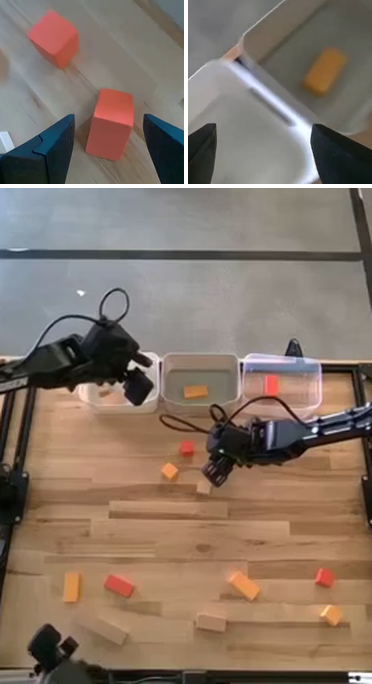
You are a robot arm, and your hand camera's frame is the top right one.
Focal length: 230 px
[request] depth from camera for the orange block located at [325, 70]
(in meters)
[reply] 0.280 m
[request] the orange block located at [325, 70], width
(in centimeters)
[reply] 3.3 cm
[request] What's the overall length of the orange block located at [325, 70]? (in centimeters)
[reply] 6.6 cm
